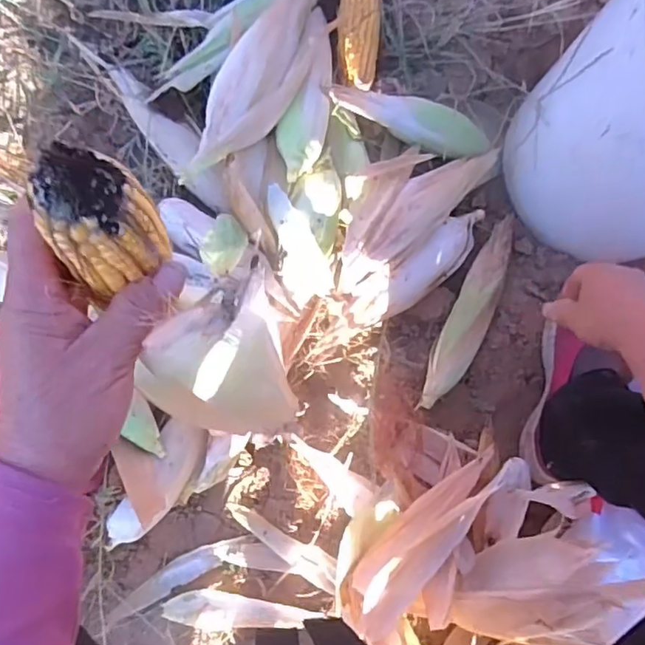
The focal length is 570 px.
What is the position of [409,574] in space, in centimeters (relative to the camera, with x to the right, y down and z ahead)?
(9.4, 27.3, 60.1)

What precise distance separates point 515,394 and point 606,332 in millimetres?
293

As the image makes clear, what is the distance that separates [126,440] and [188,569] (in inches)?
7.80

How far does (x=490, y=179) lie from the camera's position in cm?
77.6

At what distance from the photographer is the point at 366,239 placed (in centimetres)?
67.4

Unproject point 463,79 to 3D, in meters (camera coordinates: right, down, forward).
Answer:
(0.179, -0.309, 0.765)

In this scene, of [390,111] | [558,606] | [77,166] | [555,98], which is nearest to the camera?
[77,166]

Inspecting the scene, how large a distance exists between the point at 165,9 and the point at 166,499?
23.74 inches

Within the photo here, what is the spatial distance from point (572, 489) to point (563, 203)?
326mm

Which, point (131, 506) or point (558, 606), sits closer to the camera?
point (558, 606)

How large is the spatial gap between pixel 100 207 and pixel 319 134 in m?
0.511

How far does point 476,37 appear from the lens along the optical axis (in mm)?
752

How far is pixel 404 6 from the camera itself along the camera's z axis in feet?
2.480

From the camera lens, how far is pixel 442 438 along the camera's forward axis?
66.1cm

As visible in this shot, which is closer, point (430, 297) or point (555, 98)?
point (555, 98)

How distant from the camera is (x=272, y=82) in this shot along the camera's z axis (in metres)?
0.674

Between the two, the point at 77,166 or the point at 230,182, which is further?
the point at 230,182

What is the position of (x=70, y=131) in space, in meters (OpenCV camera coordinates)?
(-0.303, -0.229, 0.691)

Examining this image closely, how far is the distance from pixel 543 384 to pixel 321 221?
1.134 feet

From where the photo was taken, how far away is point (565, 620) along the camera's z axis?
510mm

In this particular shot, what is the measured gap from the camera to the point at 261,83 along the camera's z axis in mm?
665

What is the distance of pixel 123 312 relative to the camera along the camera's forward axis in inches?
9.70

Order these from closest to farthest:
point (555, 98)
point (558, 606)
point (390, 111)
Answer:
point (558, 606), point (555, 98), point (390, 111)
